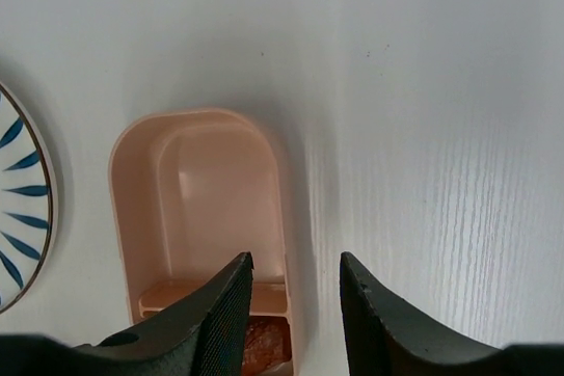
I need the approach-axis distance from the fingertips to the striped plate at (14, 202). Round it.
11 centimetres
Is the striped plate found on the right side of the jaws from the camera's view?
no
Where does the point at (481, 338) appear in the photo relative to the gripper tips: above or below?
below
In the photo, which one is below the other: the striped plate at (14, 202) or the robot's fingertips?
the robot's fingertips
